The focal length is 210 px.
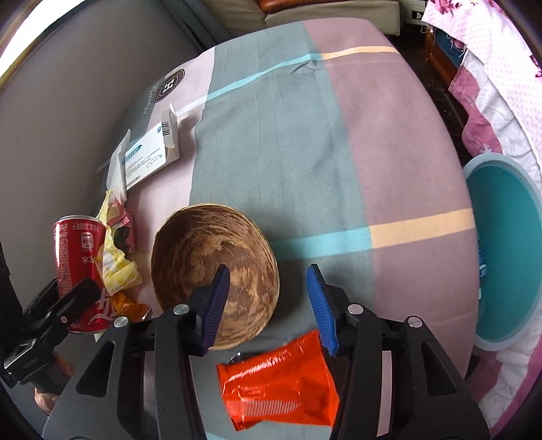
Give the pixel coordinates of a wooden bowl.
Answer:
(213, 271)

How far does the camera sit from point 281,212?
0.513 feet

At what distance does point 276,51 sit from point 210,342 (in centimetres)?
31.0

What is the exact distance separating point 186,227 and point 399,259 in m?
0.158

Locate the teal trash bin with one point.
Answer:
[501, 250]

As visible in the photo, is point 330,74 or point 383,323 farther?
point 330,74

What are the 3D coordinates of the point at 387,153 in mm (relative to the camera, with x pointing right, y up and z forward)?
(91, 49, 134)

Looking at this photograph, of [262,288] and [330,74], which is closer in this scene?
[262,288]

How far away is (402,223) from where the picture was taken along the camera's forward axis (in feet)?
0.394

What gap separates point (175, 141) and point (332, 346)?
0.748 feet

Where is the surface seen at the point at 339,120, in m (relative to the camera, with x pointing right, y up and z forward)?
(0.060, 0.083, 0.155)

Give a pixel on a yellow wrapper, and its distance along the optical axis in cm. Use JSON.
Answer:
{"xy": [115, 250], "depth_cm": 18.4}

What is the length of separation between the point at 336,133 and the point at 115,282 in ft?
0.893

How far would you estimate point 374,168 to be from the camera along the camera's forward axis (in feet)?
0.444

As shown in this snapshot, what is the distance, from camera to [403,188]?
12.4 cm

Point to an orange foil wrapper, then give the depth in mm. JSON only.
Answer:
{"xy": [278, 386], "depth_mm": 98}

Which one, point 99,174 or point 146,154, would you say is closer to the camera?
point 146,154

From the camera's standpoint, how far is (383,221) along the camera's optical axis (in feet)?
0.411

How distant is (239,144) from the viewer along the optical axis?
190mm

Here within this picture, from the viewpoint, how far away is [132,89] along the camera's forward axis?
0.474 meters

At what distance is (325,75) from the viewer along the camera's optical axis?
0.563 feet
